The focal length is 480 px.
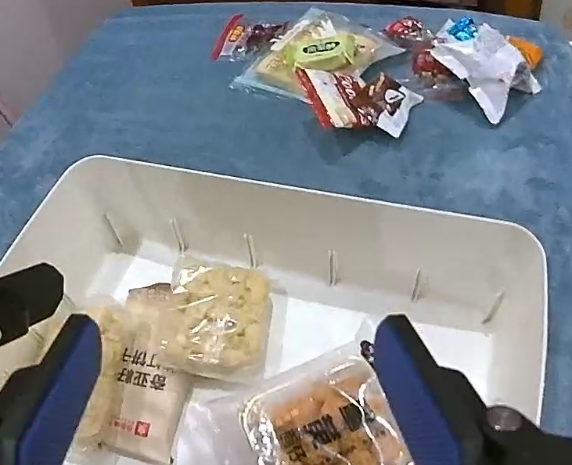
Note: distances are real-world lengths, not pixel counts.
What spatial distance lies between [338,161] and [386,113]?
6.6cm

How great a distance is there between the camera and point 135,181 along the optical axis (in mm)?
332

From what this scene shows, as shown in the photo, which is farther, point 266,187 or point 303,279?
point 303,279

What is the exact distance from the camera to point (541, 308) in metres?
0.221

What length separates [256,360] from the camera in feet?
0.949

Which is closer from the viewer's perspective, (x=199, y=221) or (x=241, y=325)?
(x=241, y=325)

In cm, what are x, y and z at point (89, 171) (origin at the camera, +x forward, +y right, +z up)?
(32.7, -14.3, 4.3)

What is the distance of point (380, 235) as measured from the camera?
293 millimetres

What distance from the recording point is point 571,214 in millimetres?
356

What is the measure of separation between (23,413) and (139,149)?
406 millimetres

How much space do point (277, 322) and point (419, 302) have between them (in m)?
0.099

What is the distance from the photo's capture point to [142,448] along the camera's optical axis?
0.266m

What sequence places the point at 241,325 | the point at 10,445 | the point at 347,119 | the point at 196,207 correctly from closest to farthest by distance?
1. the point at 10,445
2. the point at 241,325
3. the point at 196,207
4. the point at 347,119

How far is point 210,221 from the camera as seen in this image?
0.336 meters

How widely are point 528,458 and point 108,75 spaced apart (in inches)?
23.17

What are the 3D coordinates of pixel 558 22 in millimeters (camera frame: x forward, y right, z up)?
(779, 558, 401)

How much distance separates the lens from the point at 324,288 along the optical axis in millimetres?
337

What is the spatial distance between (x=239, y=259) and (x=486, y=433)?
0.288 meters

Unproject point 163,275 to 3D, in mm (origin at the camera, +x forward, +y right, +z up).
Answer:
(358, -93, -33)

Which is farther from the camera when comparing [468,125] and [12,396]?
[468,125]

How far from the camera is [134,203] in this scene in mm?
350

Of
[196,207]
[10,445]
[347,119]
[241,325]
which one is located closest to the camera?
[10,445]

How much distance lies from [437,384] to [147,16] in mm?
685
